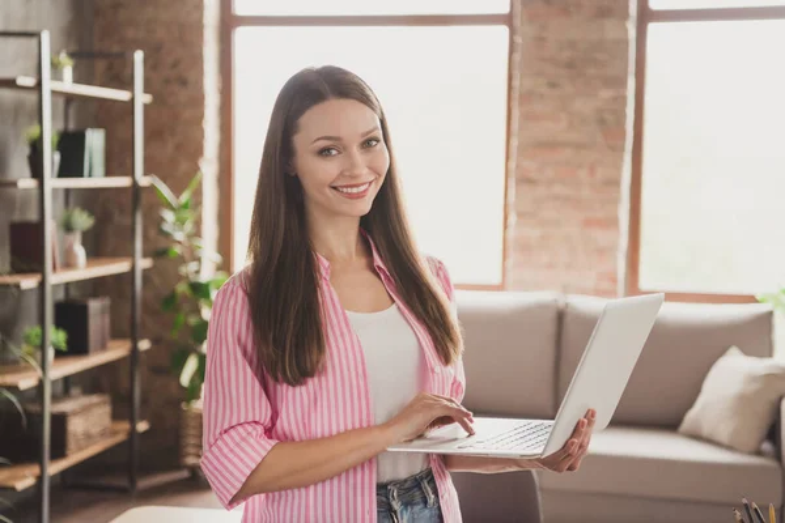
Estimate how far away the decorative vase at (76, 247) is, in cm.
428.9
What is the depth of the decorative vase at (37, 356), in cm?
391.8
